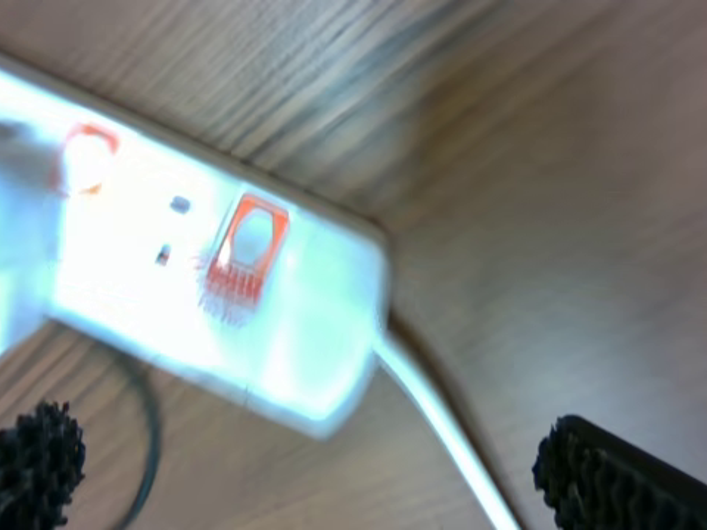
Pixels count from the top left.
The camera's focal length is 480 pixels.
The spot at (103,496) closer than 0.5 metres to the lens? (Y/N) Y
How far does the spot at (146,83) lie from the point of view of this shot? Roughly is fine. About 0.15 metres from the camera.
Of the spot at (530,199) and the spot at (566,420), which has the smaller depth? the spot at (566,420)
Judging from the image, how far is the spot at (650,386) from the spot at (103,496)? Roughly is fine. 0.24 metres
